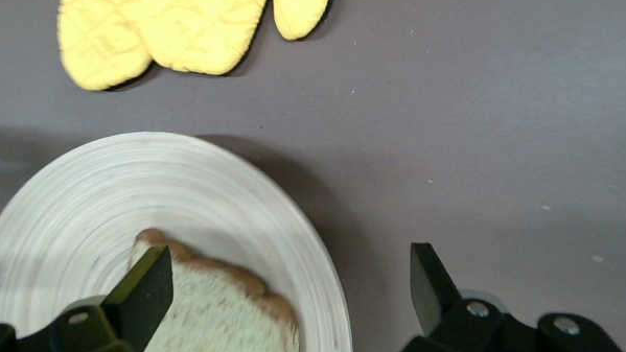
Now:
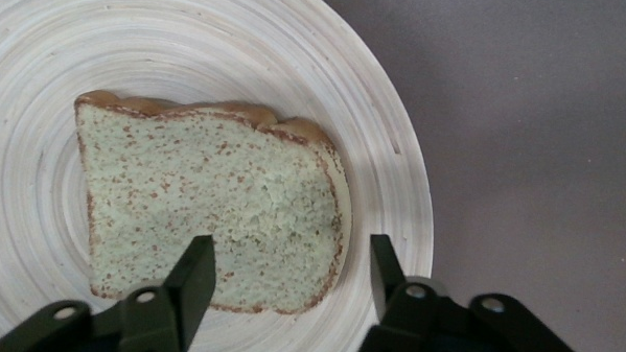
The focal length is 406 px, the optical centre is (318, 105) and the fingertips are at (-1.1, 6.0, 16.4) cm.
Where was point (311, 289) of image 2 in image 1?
out of view
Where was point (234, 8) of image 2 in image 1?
[257, 212]
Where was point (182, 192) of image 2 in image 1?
[183, 325]
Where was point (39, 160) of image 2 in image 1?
[94, 262]
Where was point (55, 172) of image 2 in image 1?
[102, 273]
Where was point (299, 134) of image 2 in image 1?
[275, 309]
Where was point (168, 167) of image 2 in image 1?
[180, 303]
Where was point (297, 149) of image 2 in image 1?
[270, 322]
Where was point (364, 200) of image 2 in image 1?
out of view
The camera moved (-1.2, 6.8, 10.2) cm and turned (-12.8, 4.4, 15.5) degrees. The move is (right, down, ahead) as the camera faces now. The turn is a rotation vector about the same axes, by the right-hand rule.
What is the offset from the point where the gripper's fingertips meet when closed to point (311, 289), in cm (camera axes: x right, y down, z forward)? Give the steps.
Match in image 1: out of view, so can't triangulate
Estimated depth: about 20.4 cm
Right of the camera: about -0.3 cm
Down from the camera: about 9.4 cm
Offset = (right, down, depth) - fingertips = (-0.3, 9.4, 20.4) - (-1.1, 6.0, 16.4) = (0.8, 3.4, 4.0) cm
Is that point where the fingertips would close? no
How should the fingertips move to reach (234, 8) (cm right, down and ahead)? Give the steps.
Match in image 1: (257, 212)
Lens distortion: small
With the camera's turn undone = (257, 212) rotated by (12.8, -4.4, -15.5) degrees = (246, 137)
Shift in y = 137 - 8 = 129 px
Pixels from centre = 137 - 105 = 32 px
Depth = (focal length * move down - pixels from centre * move ahead) / shift = (406 * 6.8 - 32 * 10.2) / 129 = (2760.8 - 326.4) / 129 = 2434.4 / 129 = 18.9 cm
Right of the camera = (x - centre x) * depth / focal length = (234 - 318) * 18.9 / 406 = -3.9 cm
Down from the camera = (y - centre y) * depth / focal length = (8 - 105) * 18.9 / 406 = -4.5 cm
Offset = (right, down, depth) - fingertips = (-3.9, -4.5, 18.9) - (-1.1, 6.0, 16.4) = (-2.8, -10.5, 2.5) cm
Is that point where the fingertips would close? no
